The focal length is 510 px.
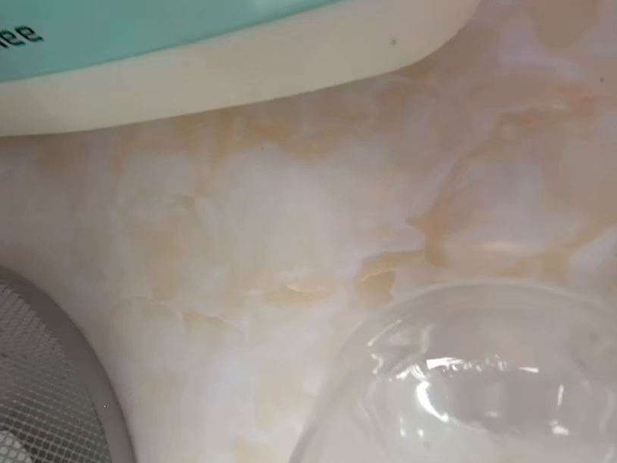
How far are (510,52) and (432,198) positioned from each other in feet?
0.161

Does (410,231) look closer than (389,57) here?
No

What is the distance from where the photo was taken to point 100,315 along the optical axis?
0.690 ft

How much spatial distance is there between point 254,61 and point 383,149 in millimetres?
56

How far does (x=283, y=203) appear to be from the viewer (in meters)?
0.196

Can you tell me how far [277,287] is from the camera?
0.194 m

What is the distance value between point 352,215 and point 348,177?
1.3cm

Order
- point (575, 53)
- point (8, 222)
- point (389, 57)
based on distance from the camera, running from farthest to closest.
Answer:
1. point (8, 222)
2. point (575, 53)
3. point (389, 57)

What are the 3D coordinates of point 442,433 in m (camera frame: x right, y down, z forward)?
(0.044, 0.064, 0.174)

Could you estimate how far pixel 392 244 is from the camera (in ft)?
0.611

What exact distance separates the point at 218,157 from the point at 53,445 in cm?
11.9

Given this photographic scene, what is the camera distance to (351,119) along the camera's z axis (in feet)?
0.632

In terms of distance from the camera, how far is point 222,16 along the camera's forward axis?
5.73 inches

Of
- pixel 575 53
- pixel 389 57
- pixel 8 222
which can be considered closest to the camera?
pixel 389 57

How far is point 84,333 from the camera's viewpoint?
0.694 feet

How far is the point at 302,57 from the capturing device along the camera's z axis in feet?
0.519

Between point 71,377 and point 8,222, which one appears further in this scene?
point 8,222

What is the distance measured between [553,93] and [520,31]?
0.022 meters

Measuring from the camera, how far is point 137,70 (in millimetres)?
162

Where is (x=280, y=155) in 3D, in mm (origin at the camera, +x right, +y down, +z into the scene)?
(-12, -26, 197)

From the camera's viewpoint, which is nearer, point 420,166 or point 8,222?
point 420,166

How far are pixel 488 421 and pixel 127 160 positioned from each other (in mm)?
165

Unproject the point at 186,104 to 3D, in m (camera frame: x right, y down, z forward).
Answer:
(-0.042, -0.039, 0.172)
